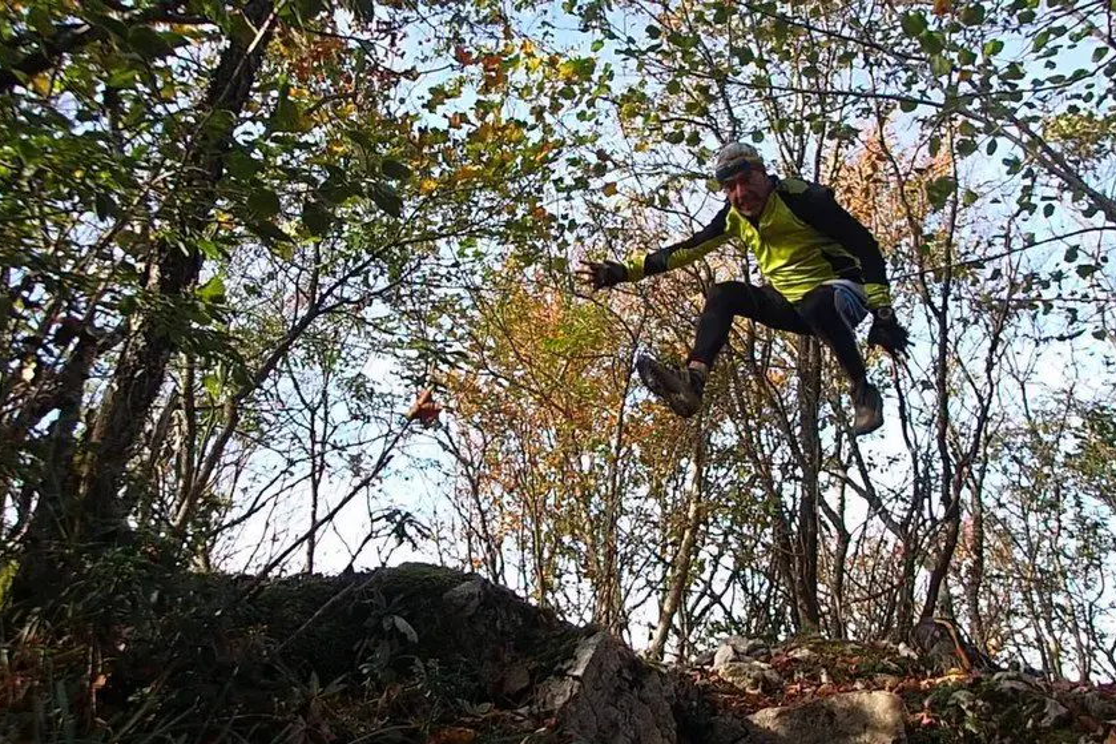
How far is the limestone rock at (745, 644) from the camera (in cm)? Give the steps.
Edges: (723, 641), (766, 649)
True size: about 23.6 cm
Apparent size = sqrt((766 - 723)^2 + (649 - 641)^2) = 44 px
Focal length: about 840 px
Distance = focal length * true size / apparent size = 840 * 23.6 / 44 = 450.5 cm
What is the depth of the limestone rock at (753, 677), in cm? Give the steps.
Edges: (718, 676), (779, 676)
True size: about 28.7 cm
Apparent size = 779 - 718 = 61 px
Distance = focal length * true size / apparent size = 840 * 28.7 / 61 = 395.2 cm
